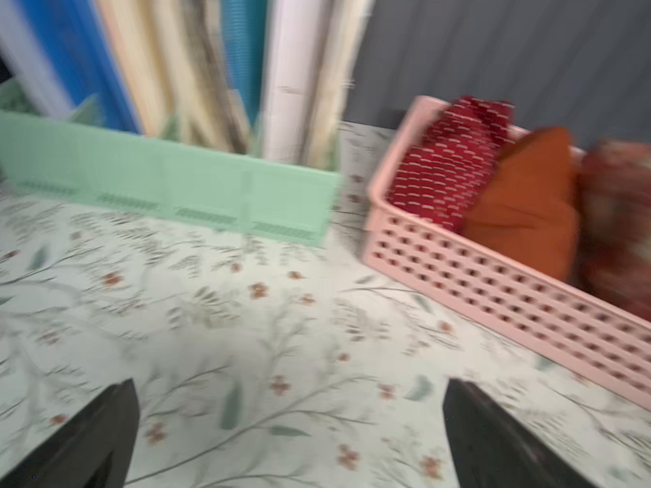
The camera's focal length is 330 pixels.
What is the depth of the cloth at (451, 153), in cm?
36.4
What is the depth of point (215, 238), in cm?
33.1
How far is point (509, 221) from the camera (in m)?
0.32
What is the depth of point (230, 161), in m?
0.28
